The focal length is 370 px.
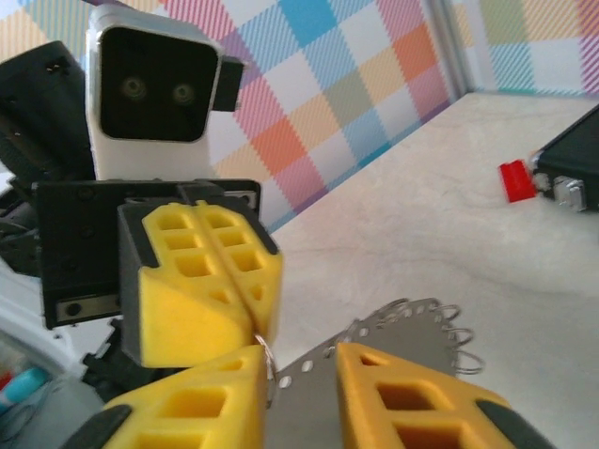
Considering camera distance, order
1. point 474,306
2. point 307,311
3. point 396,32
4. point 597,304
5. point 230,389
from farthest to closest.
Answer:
point 396,32
point 307,311
point 474,306
point 597,304
point 230,389

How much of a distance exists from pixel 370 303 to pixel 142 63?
0.398m

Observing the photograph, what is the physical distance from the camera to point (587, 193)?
1.267ft

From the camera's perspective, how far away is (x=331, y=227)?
643 millimetres

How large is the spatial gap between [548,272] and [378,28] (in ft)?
1.847

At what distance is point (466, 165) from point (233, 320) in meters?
0.572

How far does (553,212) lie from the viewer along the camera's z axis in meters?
0.435

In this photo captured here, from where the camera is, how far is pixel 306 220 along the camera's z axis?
70.6cm

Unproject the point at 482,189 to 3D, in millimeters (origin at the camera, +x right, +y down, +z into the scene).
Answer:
(260, -50, 526)

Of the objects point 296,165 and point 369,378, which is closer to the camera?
point 369,378

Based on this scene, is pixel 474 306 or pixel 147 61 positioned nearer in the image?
pixel 147 61

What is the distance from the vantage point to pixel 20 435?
2.011ft

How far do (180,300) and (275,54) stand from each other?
0.656 metres

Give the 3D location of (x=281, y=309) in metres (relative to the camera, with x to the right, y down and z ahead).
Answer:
(-0.026, 0.125, 0.542)

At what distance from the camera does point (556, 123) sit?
558mm

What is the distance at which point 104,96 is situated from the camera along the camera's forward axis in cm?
13.2

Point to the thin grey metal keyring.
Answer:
[388, 328]

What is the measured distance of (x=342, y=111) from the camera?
2.482 feet
